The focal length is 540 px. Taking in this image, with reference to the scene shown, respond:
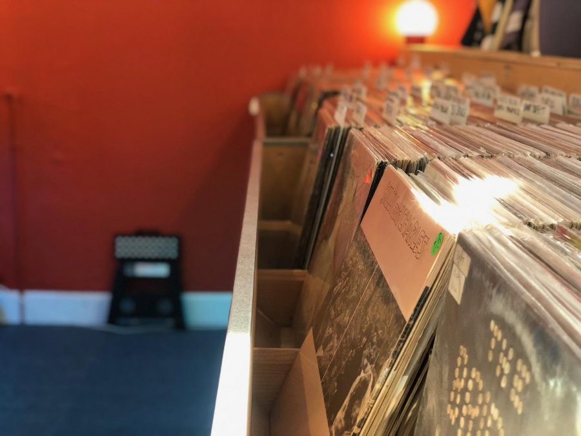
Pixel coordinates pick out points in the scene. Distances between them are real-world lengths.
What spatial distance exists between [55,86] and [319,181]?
213cm

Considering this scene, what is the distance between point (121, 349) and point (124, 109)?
130 cm

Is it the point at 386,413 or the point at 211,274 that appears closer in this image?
the point at 386,413

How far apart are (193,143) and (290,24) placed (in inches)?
32.5

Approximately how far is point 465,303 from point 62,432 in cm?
228

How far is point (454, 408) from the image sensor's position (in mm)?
536

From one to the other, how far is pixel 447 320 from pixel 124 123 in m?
2.67

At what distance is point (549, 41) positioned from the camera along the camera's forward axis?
5.52 ft

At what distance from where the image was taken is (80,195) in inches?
120

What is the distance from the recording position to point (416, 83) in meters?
2.02

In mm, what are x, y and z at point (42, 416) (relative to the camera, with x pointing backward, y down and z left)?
(-2402, 877, 1093)

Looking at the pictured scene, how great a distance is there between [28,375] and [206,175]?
136cm

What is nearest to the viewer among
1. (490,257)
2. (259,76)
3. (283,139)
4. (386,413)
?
(490,257)

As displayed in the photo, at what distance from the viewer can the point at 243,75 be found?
2.92m

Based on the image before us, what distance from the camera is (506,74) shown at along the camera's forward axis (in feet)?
6.23

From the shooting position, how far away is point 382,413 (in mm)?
640

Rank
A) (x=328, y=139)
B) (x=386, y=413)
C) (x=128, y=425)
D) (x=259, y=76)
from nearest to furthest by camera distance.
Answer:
1. (x=386, y=413)
2. (x=328, y=139)
3. (x=128, y=425)
4. (x=259, y=76)

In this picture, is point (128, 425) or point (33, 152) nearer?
point (128, 425)

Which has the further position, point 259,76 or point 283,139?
point 259,76

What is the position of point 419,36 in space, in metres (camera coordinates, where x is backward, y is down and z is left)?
(-2.96, -0.99, -0.70)

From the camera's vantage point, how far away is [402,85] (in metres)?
1.58

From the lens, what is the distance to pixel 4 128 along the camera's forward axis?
9.42 feet

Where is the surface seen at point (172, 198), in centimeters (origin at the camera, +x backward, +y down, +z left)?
(-309, -11, 67)
